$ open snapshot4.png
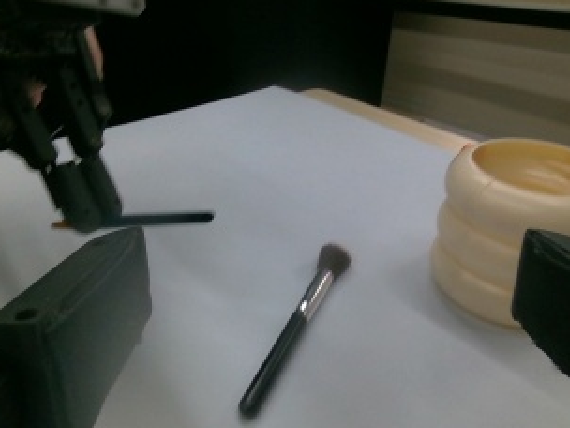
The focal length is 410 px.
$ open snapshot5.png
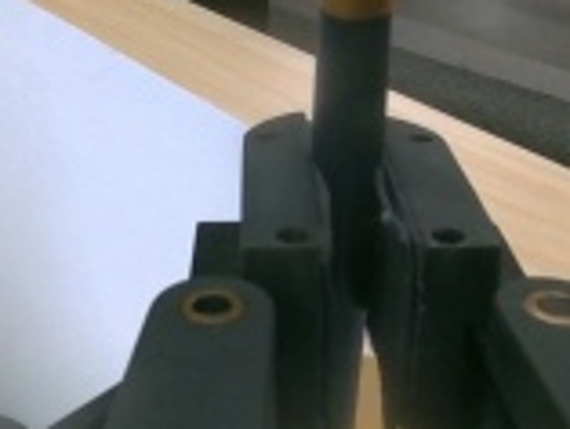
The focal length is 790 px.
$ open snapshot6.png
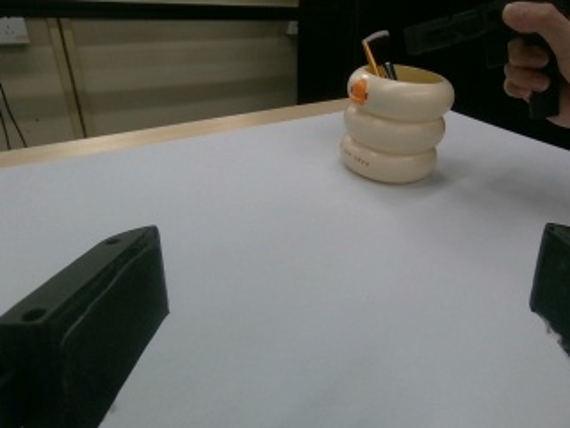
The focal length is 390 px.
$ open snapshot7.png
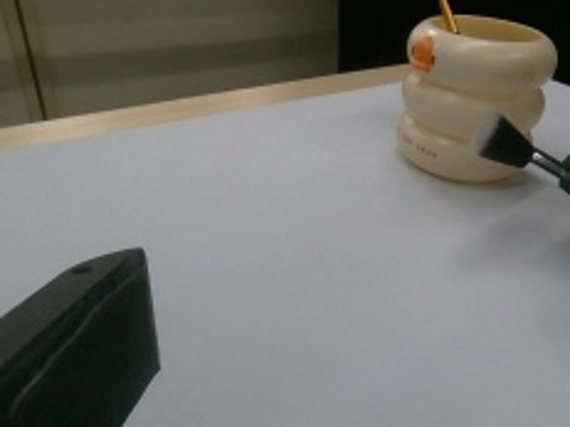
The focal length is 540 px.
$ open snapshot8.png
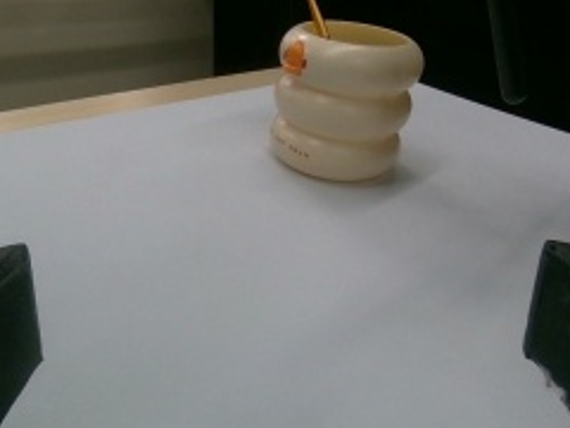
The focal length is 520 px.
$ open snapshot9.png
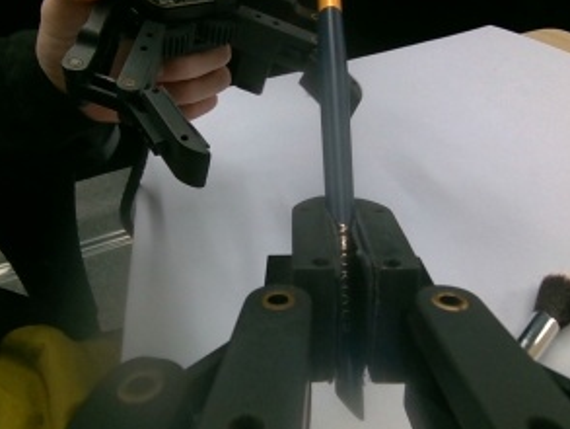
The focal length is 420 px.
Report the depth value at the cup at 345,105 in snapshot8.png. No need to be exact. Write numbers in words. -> three hundred fifty-eight millimetres
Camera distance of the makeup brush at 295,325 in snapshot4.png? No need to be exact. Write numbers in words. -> two hundred sixty-four millimetres
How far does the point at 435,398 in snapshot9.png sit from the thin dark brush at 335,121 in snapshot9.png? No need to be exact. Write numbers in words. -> sixty-six millimetres
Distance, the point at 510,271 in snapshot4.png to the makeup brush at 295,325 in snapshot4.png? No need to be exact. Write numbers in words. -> one hundred thirty-six millimetres
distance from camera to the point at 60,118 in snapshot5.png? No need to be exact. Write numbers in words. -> four hundred forty-five millimetres
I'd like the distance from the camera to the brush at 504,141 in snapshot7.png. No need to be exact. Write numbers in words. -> two hundred seventy millimetres
